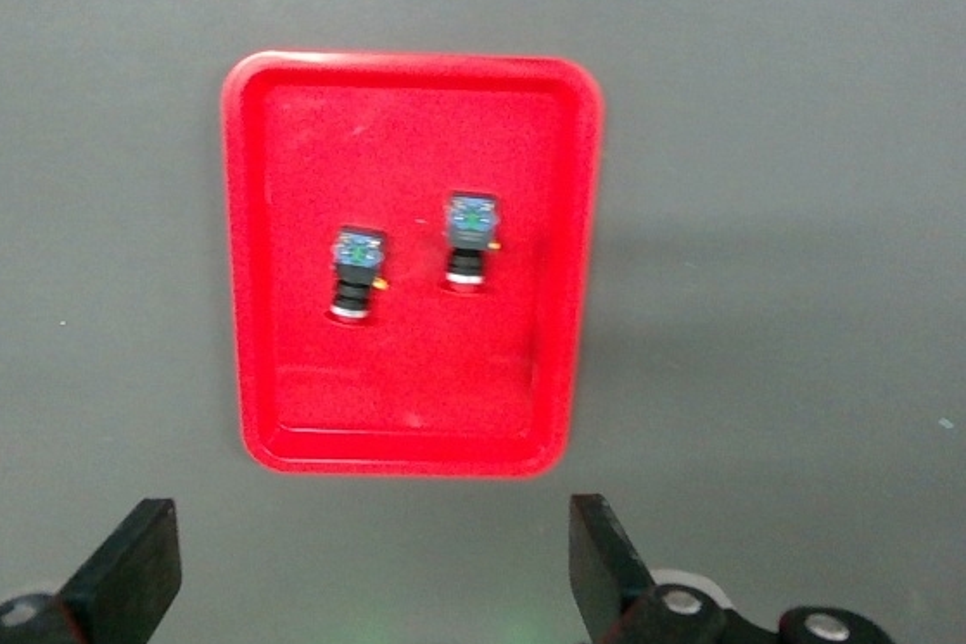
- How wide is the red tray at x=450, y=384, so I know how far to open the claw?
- approximately 26.8 cm
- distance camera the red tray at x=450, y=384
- approximately 55.5 cm
